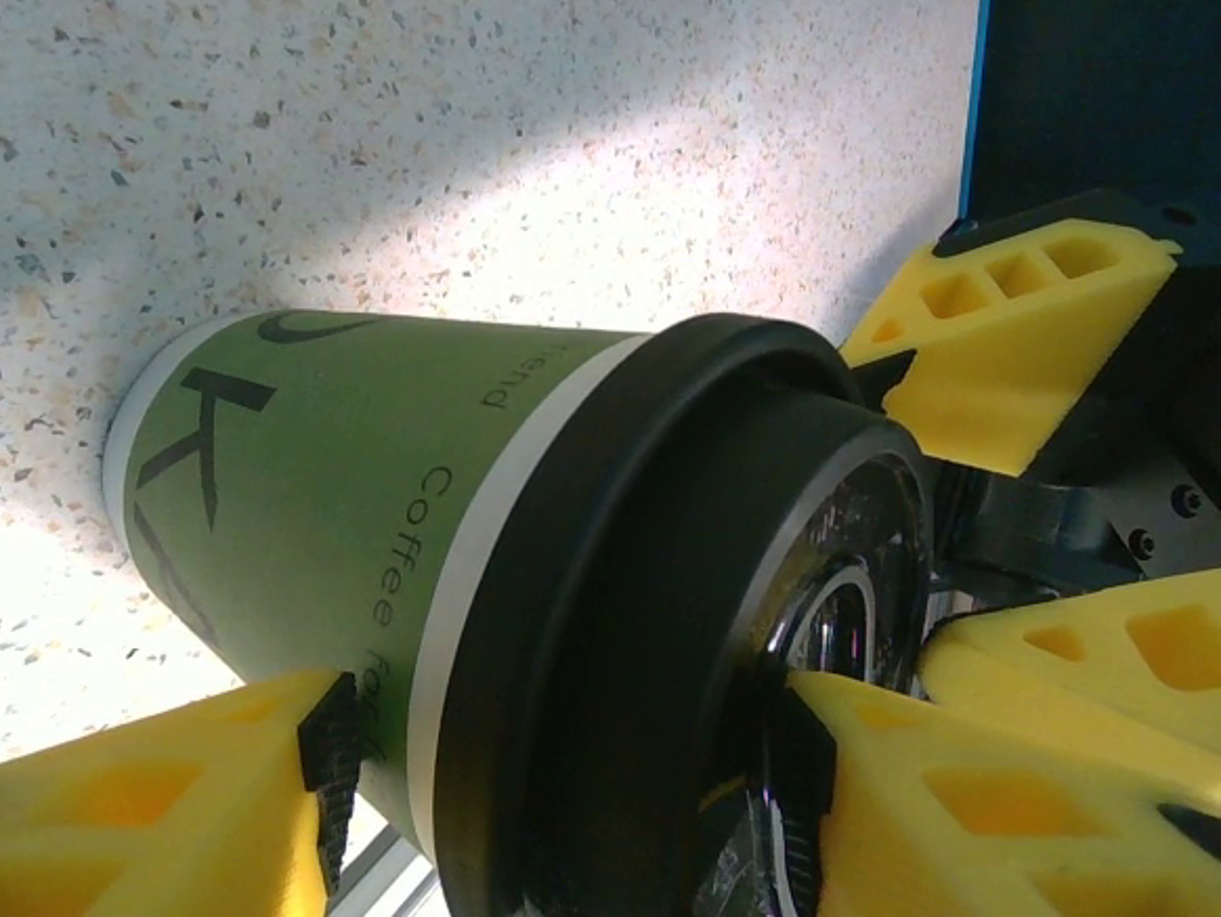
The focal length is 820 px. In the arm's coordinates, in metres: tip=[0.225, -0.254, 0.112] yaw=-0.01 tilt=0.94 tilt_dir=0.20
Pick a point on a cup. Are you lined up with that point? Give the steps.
Cup: at (338, 517)
Going straight down, the gripper lands at: (560, 712)
Gap right in the image ~ -0.006 m
Gap up in the image ~ 0.019 m
Image right, in the arm's axes = (cos(yaw), sin(yaw)) = (cos(-0.01), sin(-0.01)) = (1.000, -0.010)
Image up, in the arm's axes = (-sin(yaw), cos(yaw)) = (0.010, 1.000)
Move = gap right * image right + gap up * image up = -0.006 * (1.000, -0.010) + 0.019 * (0.010, 1.000) = (-0.006, 0.019) m
New position = tip + move = (0.225, -0.254) + (-0.006, 0.019) = (0.219, -0.235) m
Distance to move = sqrt((-0.006)**2 + 0.019**2) = 0.01992 m
Lined up (within 0.02 m)? 0.01992 < 0.02, so yes
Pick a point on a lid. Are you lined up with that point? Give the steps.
Lid: at (674, 603)
Going straight down, the gripper lands at: (560, 712)
Gap right in the image ~ -0.002 m
Gap up in the image ~ 0.021 m
Image right, in the arm's axes = (cos(yaw), sin(yaw)) = (cos(-0.01), sin(-0.01)) = (1.000, -0.010)
Image up, in the arm's axes = (-sin(yaw), cos(yaw)) = (0.010, 1.000)
Move = gap right * image right + gap up * image up = -0.002 * (1.000, -0.010) + 0.021 * (0.010, 1.000) = (-0.002, 0.021) m
New position = tip + move = (0.225, -0.254) + (-0.002, 0.021) = (0.223, -0.233) m
Distance to move = sqrt((-0.002)**2 + 0.021**2) = 0.021 m
Lined up (within 0.02 m)? 0.021 >= 0.02, so no
